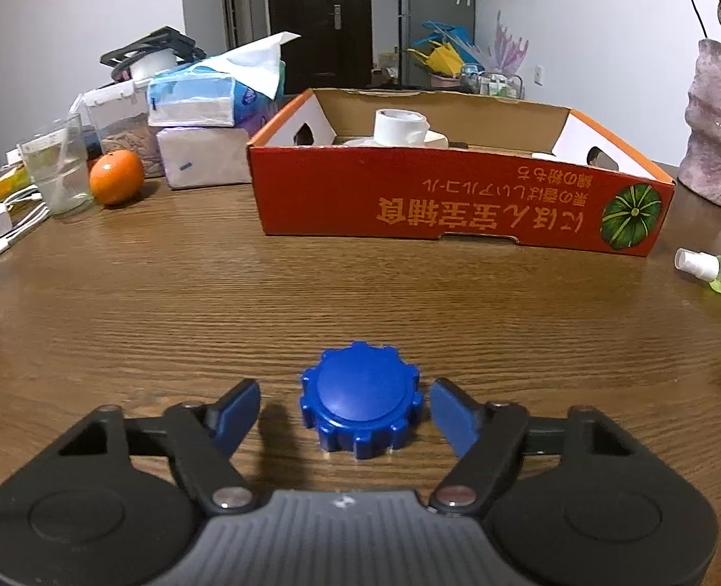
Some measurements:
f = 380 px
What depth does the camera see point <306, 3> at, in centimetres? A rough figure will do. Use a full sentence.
Along the camera's viewing axis, point <306, 3> is 339 centimetres out.
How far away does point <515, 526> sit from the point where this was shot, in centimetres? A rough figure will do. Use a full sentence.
The depth of point <515, 526> is 5 centimetres.
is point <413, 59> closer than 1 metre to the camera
no
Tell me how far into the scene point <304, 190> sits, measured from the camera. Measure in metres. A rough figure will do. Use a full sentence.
Point <304, 190> is at a depth of 0.25 metres.
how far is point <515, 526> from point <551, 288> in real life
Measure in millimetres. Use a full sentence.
The Euclidean distance from point <551, 288> to point <515, 526> measures 208 millimetres.
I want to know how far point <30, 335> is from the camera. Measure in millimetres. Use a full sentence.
Point <30, 335> appears at a camera distance of 196 millimetres.
